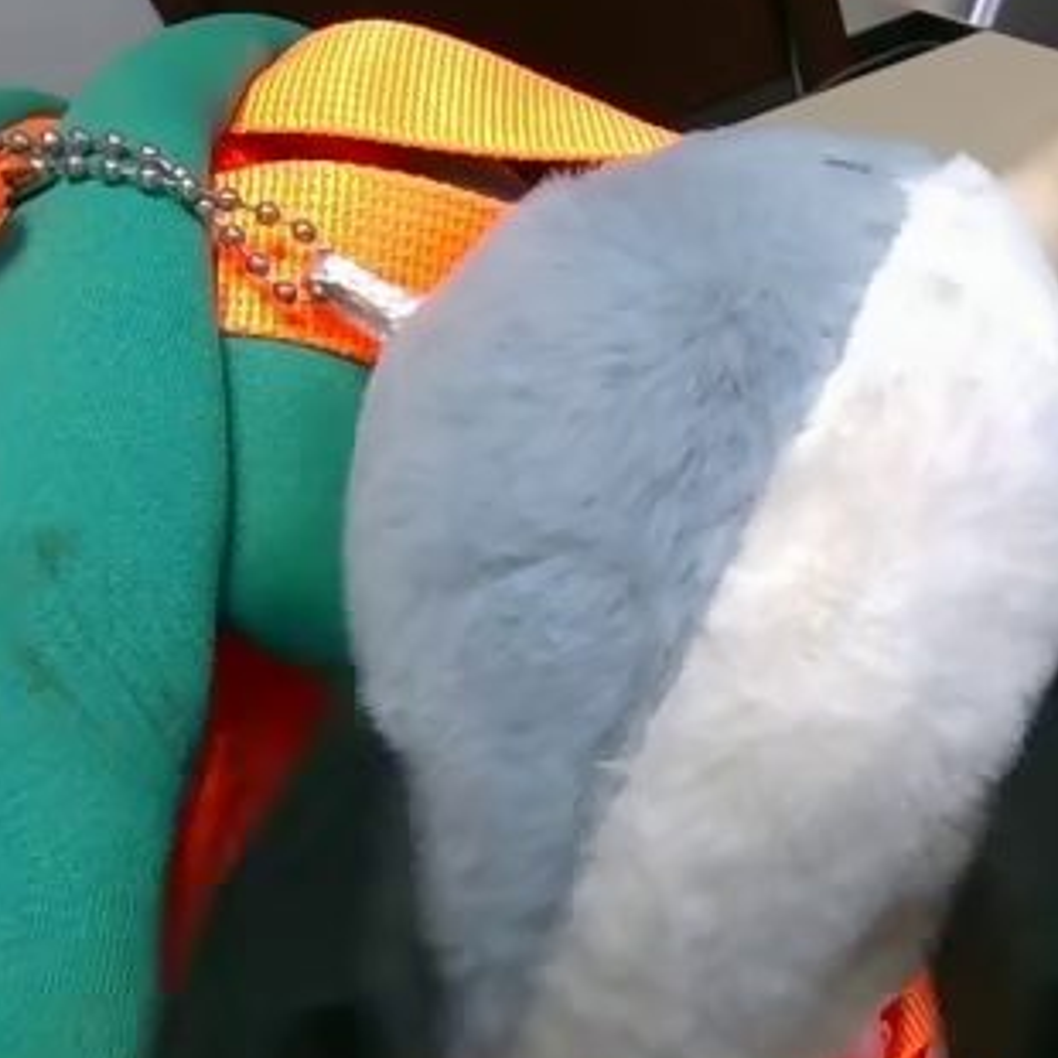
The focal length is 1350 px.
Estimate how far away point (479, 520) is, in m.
0.094
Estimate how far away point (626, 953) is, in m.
0.093
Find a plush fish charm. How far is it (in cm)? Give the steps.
Pixel: (745, 612)
Edge pixels: (346, 537), (1035, 709)
Apparent size = √((1035 - 346)² + (709 - 537)²) = 710 px
Actual size ≈ 5.1 cm
Distance = focal length · actual size / apparent size = 1350 · 5.1 / 710 = 9.7 cm
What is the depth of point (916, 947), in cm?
9.8
